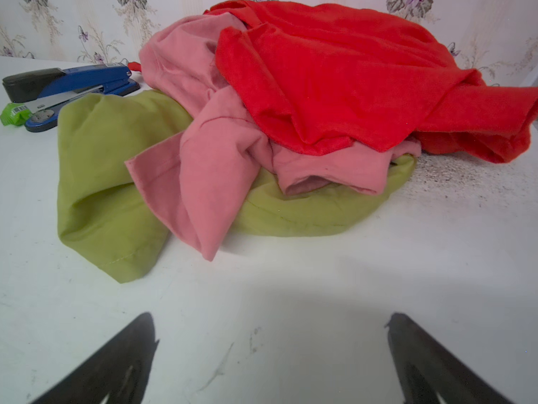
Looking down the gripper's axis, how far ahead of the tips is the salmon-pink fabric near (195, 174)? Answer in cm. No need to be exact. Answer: 9 centimetres
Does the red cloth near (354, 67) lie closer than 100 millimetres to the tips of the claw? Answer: No
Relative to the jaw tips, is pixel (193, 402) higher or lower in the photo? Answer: Lower
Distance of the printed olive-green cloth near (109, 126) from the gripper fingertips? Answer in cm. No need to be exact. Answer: 17 centimetres
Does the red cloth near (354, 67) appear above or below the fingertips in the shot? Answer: Above
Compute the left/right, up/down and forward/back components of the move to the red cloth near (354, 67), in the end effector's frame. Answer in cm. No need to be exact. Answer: 8 centimetres right, 8 centimetres up, 18 centimetres forward
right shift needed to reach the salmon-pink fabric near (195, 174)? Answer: No
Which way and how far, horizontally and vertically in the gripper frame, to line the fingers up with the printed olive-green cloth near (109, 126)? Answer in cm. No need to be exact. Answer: 11 centimetres left, 5 centimetres up
